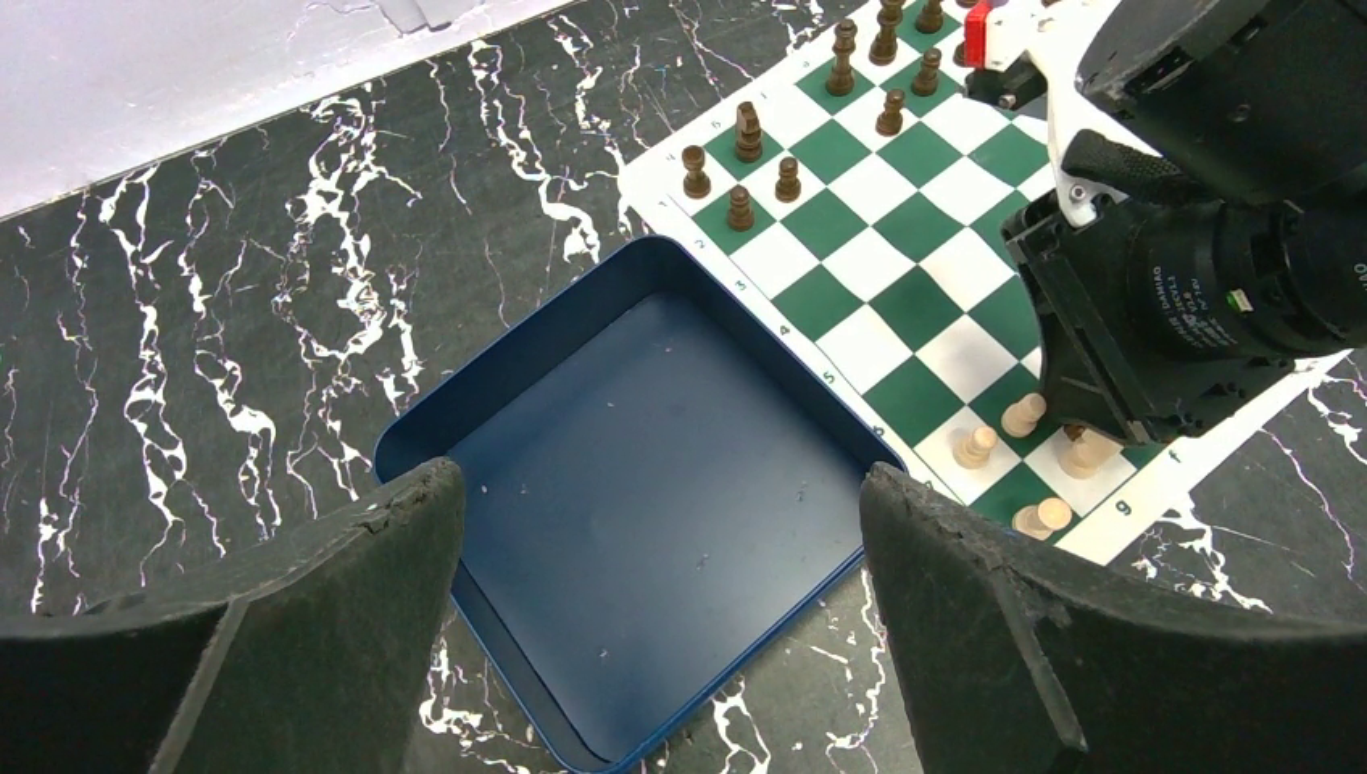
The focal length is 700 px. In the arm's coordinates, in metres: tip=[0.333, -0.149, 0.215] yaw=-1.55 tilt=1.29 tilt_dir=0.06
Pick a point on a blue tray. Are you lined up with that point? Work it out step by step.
Blue tray: pixel (656, 447)
Spot straight below the gripper: (714, 596)
Gap right in the picture ≈ -0.028 m
Gap up in the picture ≈ 0.076 m
Picture right, in the arm's axes = (cos(yaw), sin(yaw)) = (cos(-1.55), sin(-1.55)) = (0.021, -1.000)
Picture up, in the arm's axes = (-sin(yaw), cos(yaw)) = (1.000, 0.021)
Move = gap right × picture right + gap up × picture up = -0.028 × (0.021, -1.000) + 0.076 × (1.000, 0.021) = (0.075, 0.030) m
Target = tip + move = (0.333, -0.149) + (0.075, 0.030) = (0.408, -0.119) m
Length of the move = √(0.075² + 0.030²) = 0.081 m
Lined up (within 0.02 m)? 0.081 ≥ 0.02, so no
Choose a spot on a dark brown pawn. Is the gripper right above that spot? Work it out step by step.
Dark brown pawn: pixel (695, 181)
Spot straight below the gripper: (714, 596)
Gap right in the picture ≈ -0.006 m
Gap up in the picture ≈ 0.235 m
Picture right, in the arm's axes = (cos(yaw), sin(yaw)) = (cos(-1.55), sin(-1.55)) = (0.021, -1.000)
Picture up, in the arm's axes = (-sin(yaw), cos(yaw)) = (1.000, 0.021)
Move = gap right × picture right + gap up × picture up = -0.006 × (0.021, -1.000) + 0.235 × (1.000, 0.021) = (0.235, 0.011) m
Target = tip + move = (0.333, -0.149) + (0.235, 0.011) = (0.568, -0.138) m
Length of the move = √(0.235² + 0.011²) = 0.235 m
Lined up (within 0.02 m)? 0.235 ≥ 0.02, so no
